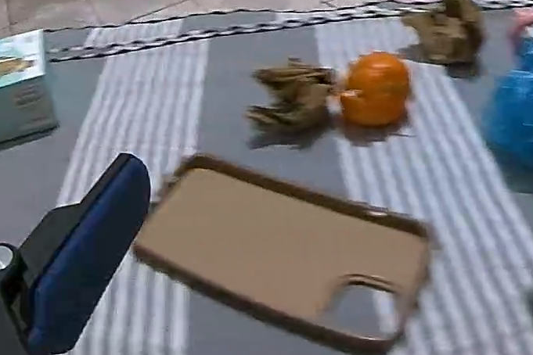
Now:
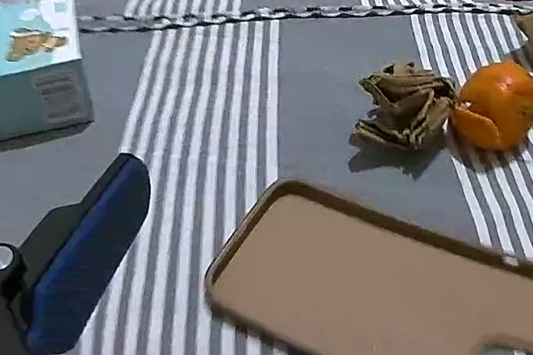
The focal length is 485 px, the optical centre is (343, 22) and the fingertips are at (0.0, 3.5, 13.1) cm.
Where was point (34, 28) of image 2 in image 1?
[10, 56]
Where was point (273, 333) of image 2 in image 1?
[178, 268]
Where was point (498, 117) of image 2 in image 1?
[369, 97]
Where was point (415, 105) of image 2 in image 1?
[294, 91]
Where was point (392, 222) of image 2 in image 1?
[278, 185]
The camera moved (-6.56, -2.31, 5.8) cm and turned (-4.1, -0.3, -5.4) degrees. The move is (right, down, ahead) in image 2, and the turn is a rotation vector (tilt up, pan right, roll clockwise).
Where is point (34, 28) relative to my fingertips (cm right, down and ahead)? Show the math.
Same point in image 1: (10, 56)
Lens distortion: large, but it has little effect on this depth
With the camera's turn undone = (10, 56) rotated by (4.1, 0.3, 5.4) degrees = (14, -10)
Parallax in y = -10 - 28 = -38 px
Pixels from centre = -10 - 22 = -32 px
Depth = (focal length × move down - pixels from centre × move ahead) / parallax = (485 × (-2.31) - (-32) × 5.8) / (-38) = (-1120.35 - (-185.6)) / (-38) = -934.75 / (-38) = 24.6 cm
Right of the camera ≈ -18.4 cm
Down from the camera ≈ 0.3 cm
From the fingertips = (right, down, depth) - fingertips = (-18.4, 0.3, 24.6) - (0.0, 3.5, 13.1) = (-18.4, -3.2, 11.5) cm
Between the fingers? no
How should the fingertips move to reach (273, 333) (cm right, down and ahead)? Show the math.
Same point in image 1: (178, 268)
Lens distortion: too large to triangulate
Depth by eye ≈ 15.7 cm
Right of the camera ≈ -2.7 cm
Down from the camera ≈ 12.0 cm
From the fingertips = (right, down, depth) - fingertips = (-2.7, 12.0, 15.7) - (0.0, 3.5, 13.1) = (-2.7, 8.5, 2.6) cm
Between the fingers? no
